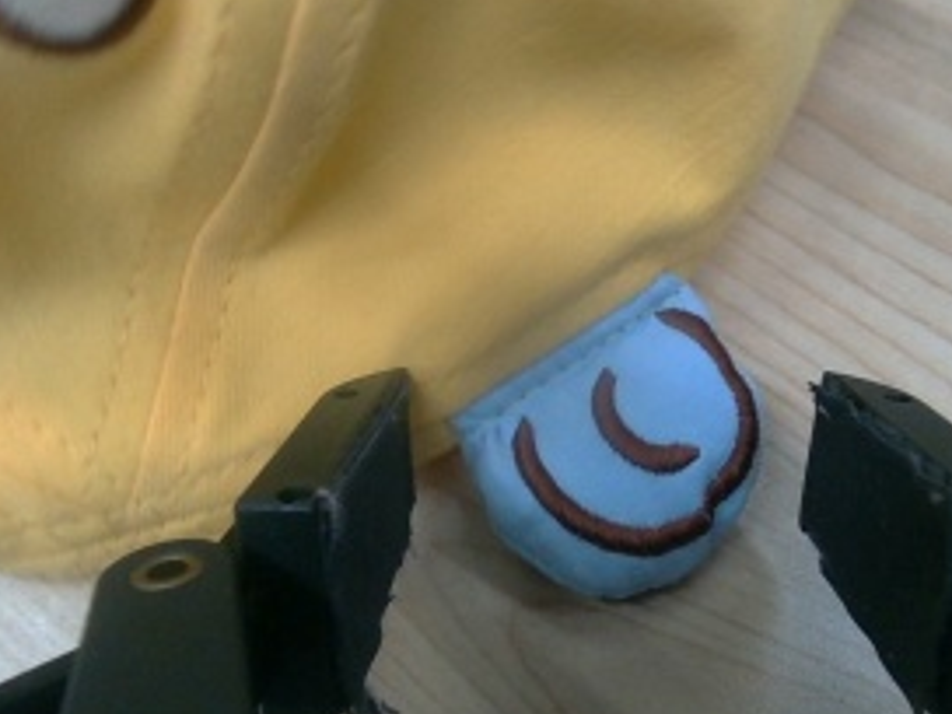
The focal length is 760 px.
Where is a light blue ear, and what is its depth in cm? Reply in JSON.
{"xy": [610, 439], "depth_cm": 11.1}
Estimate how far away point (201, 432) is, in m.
0.115
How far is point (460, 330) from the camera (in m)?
0.115
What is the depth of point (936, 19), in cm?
17.7
